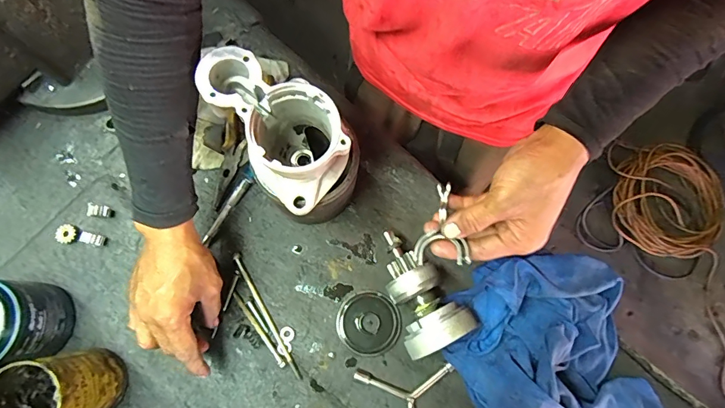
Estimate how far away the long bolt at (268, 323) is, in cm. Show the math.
Edge pixels: (234, 254), (300, 379)
Physical span ~ 16.9 cm
Span in pixels = sqrt((300 - 234)**2 + (379 - 254)**2) = 141 px
Focal length ~ 420 px
Depth = focal length * physical span / span in pixels = 420 * 16.9 / 141 = 50.3 cm
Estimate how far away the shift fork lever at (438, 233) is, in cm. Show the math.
Edge pixels: (448, 183), (417, 265)
Physical span ~ 8.6 cm
Span in pixels = sqrt((448 - 417)**2 + (265 - 183)**2) = 88 px
Depth = focal length * physical span / span in pixels = 420 * 8.6 / 88 = 41.0 cm
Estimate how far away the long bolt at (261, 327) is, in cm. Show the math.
Edge pixels: (235, 292), (285, 366)
Physical span ~ 10.6 cm
Span in pixels = sqrt((285 - 235)**2 + (366 - 292)**2) = 89 px
Depth = focal length * physical span / span in pixels = 420 * 10.6 / 89 = 50.0 cm
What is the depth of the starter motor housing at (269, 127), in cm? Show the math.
Edge pixels: (225, 46), (337, 215)
Physical span ~ 20.4 cm
Span in pixels = sqrt((337 - 225)**2 + (215 - 46)**2) = 203 px
Depth = focal length * physical span / span in pixels = 420 * 20.4 / 203 = 42.2 cm
